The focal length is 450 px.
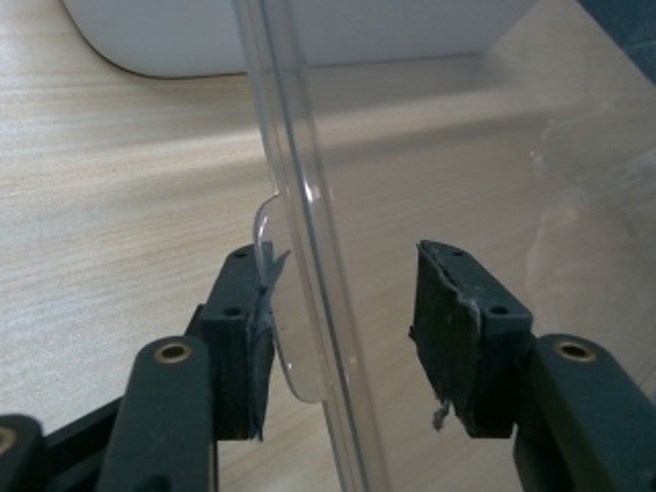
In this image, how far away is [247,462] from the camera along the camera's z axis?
0.129m

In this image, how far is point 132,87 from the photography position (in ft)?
0.570

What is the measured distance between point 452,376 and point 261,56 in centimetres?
10.2

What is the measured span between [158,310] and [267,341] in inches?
2.51

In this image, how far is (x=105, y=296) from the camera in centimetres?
13.1

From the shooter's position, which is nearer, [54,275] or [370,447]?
[370,447]

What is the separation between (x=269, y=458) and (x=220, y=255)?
68mm

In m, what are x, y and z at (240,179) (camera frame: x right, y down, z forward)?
(-0.035, -0.027, 0.177)

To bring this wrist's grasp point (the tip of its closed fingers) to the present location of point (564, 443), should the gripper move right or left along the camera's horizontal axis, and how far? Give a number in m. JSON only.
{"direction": "right", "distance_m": 0.025}

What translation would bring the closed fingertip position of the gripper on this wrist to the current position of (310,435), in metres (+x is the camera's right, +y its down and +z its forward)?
(-0.011, 0.053, 0.027)

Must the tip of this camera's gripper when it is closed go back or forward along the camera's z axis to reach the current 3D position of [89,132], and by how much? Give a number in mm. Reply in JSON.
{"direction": "forward", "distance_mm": 41}

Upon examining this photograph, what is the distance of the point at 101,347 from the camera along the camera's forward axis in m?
0.124

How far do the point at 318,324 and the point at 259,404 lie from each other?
0.027 metres

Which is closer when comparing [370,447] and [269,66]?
[370,447]

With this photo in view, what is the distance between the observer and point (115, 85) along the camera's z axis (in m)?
0.170

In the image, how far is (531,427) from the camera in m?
0.068

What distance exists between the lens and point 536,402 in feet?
0.226

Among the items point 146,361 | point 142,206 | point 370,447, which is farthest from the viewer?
point 142,206

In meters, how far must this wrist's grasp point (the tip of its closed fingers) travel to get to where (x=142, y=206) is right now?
0.081

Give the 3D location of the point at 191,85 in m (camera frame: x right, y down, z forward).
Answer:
(-0.059, -0.069, 0.189)

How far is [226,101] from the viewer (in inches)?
7.66

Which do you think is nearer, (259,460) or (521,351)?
(521,351)

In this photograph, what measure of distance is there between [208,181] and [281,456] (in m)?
0.100

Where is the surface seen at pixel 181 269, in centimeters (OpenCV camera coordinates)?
(-4.9, 0.8, 14.7)

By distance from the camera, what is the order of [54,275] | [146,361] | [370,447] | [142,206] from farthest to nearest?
1. [142,206]
2. [54,275]
3. [370,447]
4. [146,361]

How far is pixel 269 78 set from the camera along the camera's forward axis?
127 mm

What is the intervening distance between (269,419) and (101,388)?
50mm
